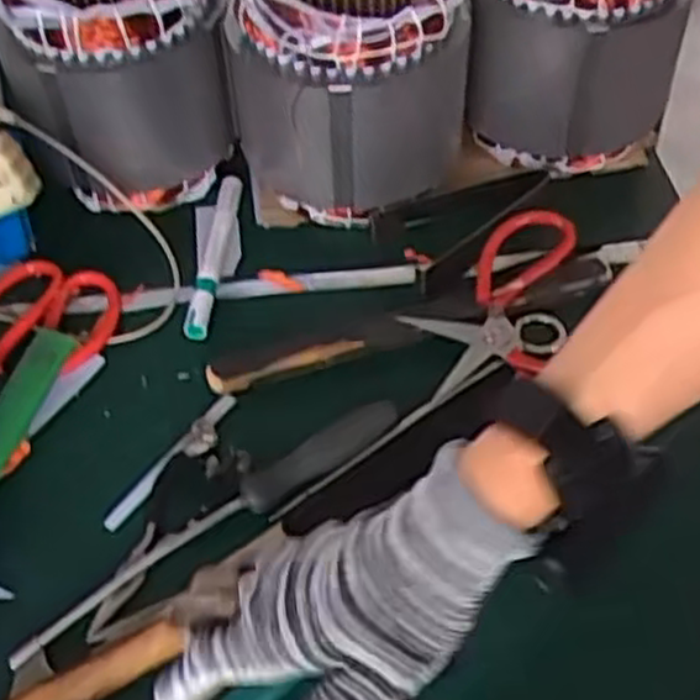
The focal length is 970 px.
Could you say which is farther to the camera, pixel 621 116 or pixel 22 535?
pixel 621 116

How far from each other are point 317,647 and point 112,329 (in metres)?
0.319

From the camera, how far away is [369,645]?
1.186 ft

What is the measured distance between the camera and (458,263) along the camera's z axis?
2.137ft

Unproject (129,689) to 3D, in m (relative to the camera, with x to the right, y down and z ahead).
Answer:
(-0.109, 0.168, 0.479)

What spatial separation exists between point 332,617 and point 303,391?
0.802 feet

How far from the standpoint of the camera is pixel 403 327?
0.603m

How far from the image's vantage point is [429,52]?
1.897ft

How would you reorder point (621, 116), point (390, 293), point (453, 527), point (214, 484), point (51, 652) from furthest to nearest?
point (621, 116) → point (390, 293) → point (214, 484) → point (51, 652) → point (453, 527)

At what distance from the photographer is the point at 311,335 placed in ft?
2.010

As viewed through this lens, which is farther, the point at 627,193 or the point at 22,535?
the point at 627,193

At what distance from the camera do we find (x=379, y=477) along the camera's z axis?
0.561 metres

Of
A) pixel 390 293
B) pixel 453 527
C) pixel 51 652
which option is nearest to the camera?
pixel 453 527

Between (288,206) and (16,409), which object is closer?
(16,409)

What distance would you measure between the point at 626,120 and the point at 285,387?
1.059ft

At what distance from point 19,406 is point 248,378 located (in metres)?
0.140

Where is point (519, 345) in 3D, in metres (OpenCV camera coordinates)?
(0.105, -0.003, 0.606)

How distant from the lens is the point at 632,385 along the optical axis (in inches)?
13.70

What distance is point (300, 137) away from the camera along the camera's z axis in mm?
623

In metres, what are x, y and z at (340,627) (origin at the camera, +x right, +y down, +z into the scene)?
(-0.004, 0.103, 0.363)

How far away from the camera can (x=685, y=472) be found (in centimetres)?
48.7

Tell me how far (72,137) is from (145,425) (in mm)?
197

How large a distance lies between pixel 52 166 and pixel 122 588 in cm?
29.1
